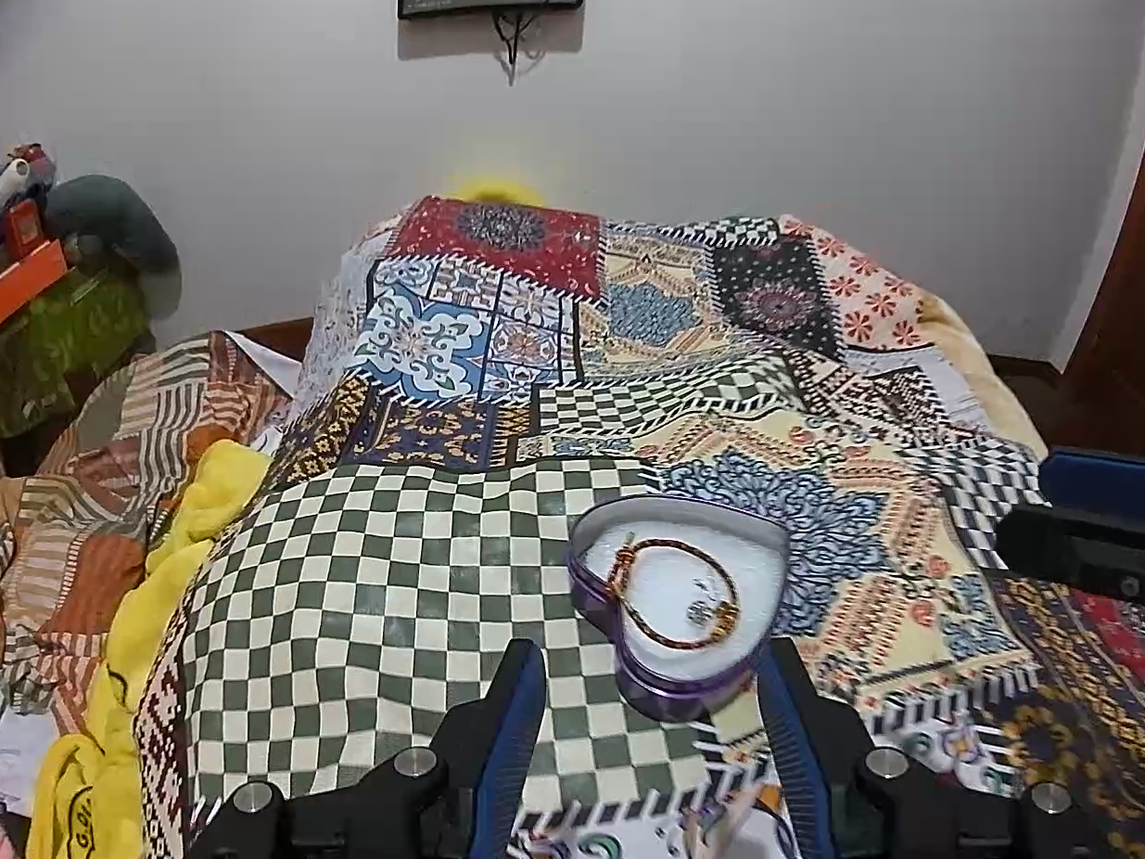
From the image, the width of the purple heart-shaped box is estimated at 8.6 cm.
The depth of the patchwork quilt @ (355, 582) is 23.4 cm.
